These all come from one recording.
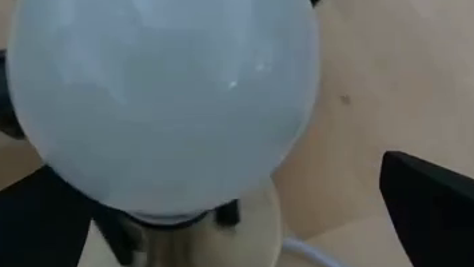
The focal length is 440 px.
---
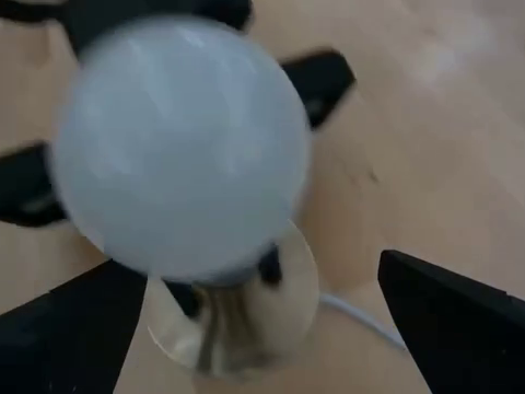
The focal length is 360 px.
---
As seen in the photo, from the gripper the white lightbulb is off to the left.
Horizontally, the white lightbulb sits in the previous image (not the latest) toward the left.
